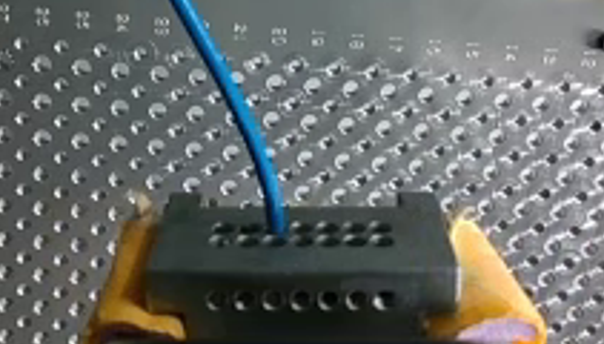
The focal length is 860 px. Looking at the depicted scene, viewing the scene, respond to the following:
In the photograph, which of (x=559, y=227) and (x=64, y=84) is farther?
(x=559, y=227)

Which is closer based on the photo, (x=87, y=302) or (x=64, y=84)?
(x=64, y=84)

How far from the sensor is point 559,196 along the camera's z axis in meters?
0.47

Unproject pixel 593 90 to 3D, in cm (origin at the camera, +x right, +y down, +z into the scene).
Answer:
(15.2, -4.3, 45.0)

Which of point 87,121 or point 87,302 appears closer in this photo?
point 87,121

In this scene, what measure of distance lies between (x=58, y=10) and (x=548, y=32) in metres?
0.25

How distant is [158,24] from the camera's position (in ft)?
1.42

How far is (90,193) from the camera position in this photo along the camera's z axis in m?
0.46

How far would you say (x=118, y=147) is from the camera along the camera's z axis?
457mm

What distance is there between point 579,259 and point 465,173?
0.276ft

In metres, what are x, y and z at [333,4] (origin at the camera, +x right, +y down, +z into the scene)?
(0.016, -0.084, 0.430)

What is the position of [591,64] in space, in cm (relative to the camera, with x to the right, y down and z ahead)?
(14.9, -5.5, 44.5)

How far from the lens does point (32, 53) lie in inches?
17.16

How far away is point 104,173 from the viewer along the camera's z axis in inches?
18.10

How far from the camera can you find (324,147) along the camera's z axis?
45.8 centimetres

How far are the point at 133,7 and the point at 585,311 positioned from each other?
11.87 inches

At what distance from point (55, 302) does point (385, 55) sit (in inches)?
9.02

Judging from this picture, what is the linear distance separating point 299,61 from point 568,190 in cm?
16.2

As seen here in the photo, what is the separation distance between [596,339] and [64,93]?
0.33 meters

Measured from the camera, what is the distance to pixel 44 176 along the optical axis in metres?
0.46

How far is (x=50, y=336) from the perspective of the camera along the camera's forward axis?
19.46 inches
